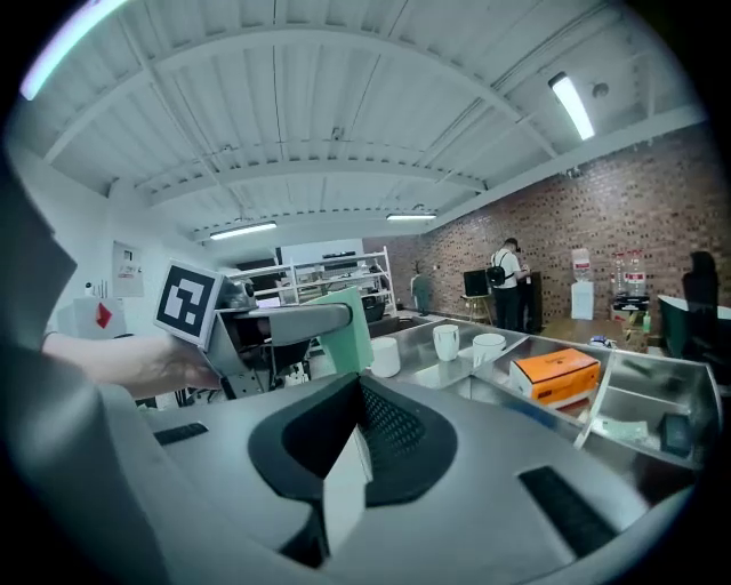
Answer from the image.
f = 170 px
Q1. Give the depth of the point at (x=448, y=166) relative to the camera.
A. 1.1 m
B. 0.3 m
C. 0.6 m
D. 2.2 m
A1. D

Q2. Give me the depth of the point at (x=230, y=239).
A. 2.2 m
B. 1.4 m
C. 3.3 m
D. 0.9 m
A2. C

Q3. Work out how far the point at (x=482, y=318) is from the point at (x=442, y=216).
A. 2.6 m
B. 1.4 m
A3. A

